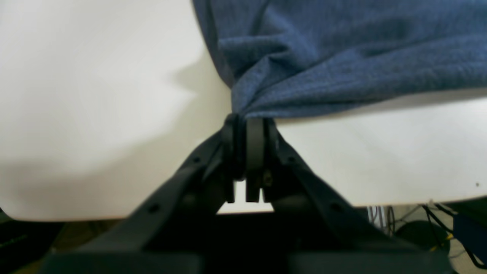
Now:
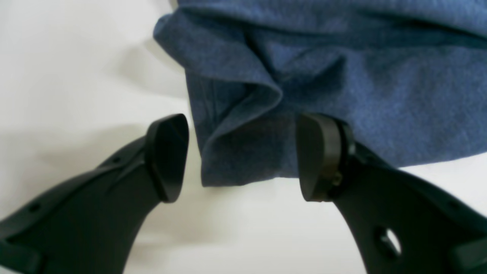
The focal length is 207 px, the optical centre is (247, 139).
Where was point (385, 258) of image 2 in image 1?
on the gripper
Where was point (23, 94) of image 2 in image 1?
out of view
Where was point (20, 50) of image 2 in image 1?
out of view
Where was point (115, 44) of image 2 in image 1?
out of view
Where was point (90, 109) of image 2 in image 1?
out of view
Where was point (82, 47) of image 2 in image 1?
out of view
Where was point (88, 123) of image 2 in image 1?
out of view
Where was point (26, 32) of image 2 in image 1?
out of view
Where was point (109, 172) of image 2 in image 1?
on the gripper
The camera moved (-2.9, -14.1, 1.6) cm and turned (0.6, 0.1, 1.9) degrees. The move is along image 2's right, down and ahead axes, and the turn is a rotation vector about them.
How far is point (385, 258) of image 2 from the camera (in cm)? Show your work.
In image 1: it moves with the camera, so can't triangulate
Estimated depth ≈ 6.3 cm
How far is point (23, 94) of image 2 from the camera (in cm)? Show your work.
In image 1: out of view, so can't triangulate
Estimated depth ≈ 19.0 cm
